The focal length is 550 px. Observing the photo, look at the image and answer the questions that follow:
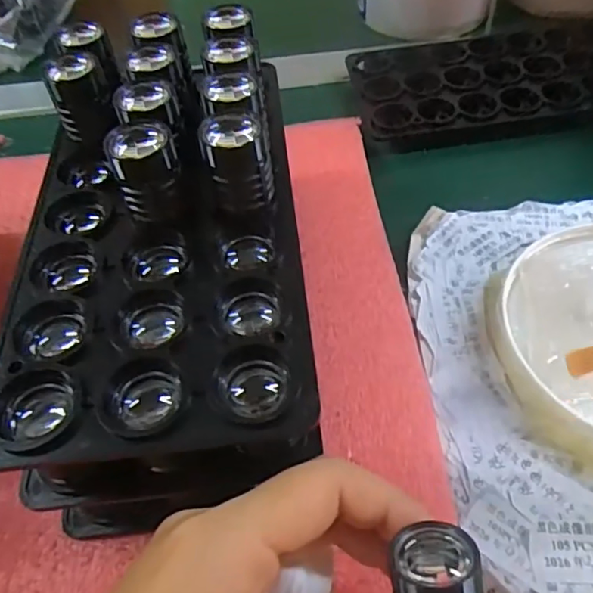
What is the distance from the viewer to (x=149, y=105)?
19.8 centimetres

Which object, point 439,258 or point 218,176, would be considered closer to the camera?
point 218,176

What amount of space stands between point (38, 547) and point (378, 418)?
0.138 meters

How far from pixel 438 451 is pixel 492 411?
34mm

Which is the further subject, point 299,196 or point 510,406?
point 299,196

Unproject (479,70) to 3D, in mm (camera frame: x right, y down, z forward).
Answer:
(123, -151, 370)

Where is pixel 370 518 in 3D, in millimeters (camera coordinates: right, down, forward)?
(20, 62, 153)

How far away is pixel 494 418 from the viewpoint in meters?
0.232

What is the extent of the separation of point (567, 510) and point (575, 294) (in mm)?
99

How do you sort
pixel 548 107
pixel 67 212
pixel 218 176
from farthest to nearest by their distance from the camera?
1. pixel 548 107
2. pixel 67 212
3. pixel 218 176

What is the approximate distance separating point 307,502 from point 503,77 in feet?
1.065

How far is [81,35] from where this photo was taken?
232 mm

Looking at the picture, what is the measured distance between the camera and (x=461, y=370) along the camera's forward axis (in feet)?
0.812

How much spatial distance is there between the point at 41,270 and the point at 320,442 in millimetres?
123

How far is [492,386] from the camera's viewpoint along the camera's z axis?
24.0 cm

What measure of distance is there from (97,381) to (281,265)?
0.072m

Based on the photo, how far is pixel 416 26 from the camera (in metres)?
0.423

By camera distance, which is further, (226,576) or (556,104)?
(556,104)

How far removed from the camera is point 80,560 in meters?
0.200

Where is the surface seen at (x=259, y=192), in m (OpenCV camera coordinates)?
(-0.014, -0.038, 0.202)

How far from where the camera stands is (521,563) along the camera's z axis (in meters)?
0.196

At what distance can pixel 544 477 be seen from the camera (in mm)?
215

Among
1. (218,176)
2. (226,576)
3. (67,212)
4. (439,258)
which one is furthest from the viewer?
(439,258)
